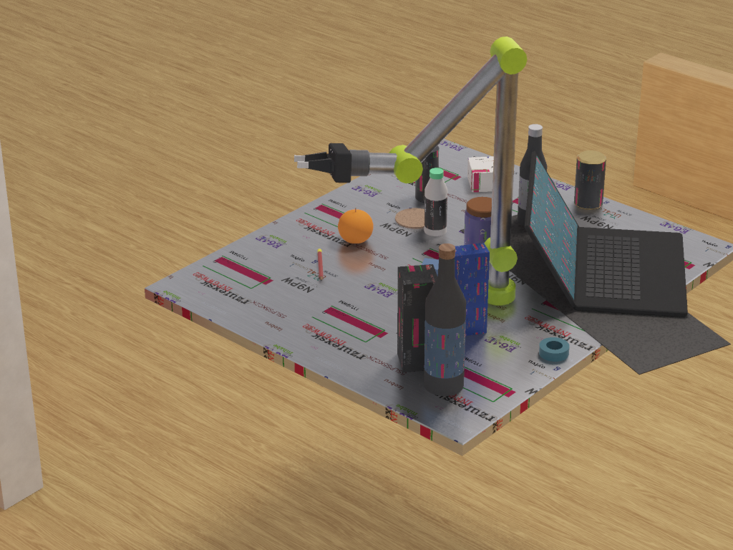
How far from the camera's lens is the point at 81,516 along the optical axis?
4381 millimetres

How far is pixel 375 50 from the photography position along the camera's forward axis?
7067 millimetres

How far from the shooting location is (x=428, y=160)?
3812mm

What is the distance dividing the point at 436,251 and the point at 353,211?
20.1 cm

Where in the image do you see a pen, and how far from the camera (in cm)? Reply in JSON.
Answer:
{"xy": [320, 264], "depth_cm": 360.9}

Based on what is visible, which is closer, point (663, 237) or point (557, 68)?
point (663, 237)

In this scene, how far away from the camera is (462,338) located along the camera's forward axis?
3148 mm

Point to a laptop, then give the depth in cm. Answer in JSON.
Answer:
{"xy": [605, 257], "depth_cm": 362.0}

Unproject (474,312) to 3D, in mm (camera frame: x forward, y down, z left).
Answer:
(3354, 75, -215)

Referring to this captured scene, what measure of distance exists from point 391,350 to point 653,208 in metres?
2.71

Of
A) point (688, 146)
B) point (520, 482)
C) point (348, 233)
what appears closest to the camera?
point (348, 233)

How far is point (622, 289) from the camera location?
11.500 ft

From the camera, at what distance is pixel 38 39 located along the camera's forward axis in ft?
23.59

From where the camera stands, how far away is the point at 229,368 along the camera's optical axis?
4983 millimetres

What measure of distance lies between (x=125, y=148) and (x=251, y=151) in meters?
0.47

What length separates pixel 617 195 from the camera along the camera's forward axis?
19.451 feet

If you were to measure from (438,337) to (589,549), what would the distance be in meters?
1.34

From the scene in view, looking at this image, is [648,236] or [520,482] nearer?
[648,236]

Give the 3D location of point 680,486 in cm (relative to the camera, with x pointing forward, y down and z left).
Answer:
(448.3, 56.2, -83.3)
